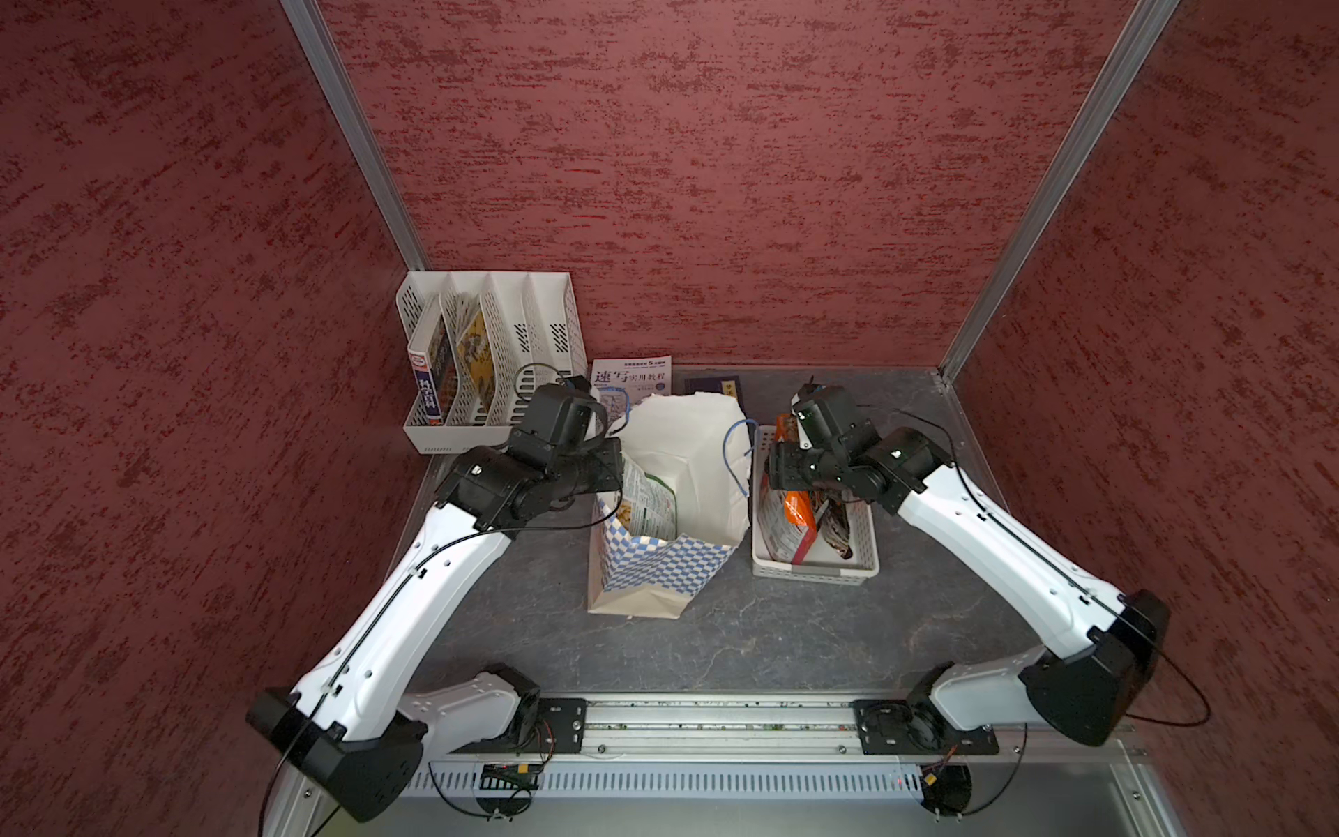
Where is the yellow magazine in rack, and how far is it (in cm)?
(474, 344), 100.5 cm
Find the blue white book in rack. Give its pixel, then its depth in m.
(431, 352), 0.944 m
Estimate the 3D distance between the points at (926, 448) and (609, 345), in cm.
84.3
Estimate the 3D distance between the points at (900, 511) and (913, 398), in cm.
73.7
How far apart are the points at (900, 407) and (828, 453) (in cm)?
63.6
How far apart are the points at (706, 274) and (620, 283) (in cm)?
18.6
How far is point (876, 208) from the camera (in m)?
0.949
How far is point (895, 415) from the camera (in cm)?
115.7
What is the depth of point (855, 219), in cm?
96.7
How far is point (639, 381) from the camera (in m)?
1.189
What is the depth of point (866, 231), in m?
0.989
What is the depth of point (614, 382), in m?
1.196
